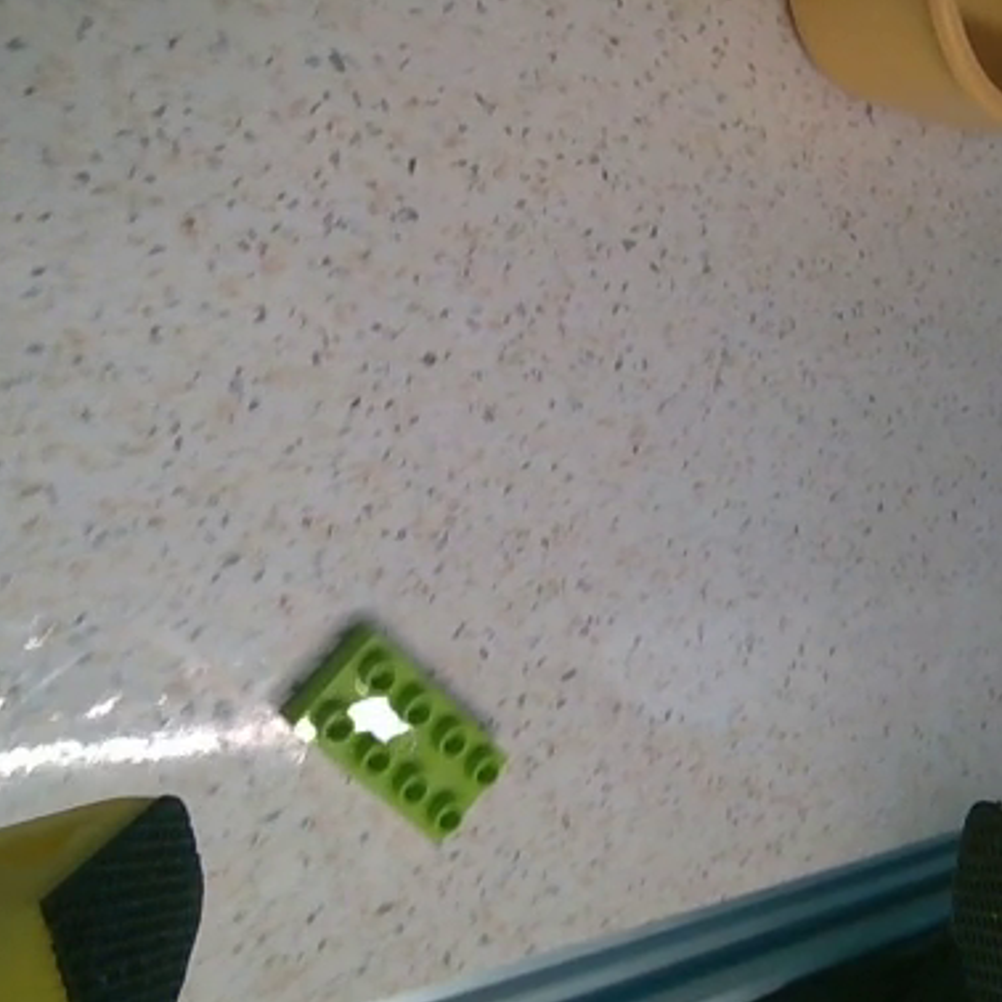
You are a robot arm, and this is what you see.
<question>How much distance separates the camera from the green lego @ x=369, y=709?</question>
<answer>26.8 centimetres.</answer>
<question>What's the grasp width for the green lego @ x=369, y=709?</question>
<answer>3.1 centimetres.</answer>
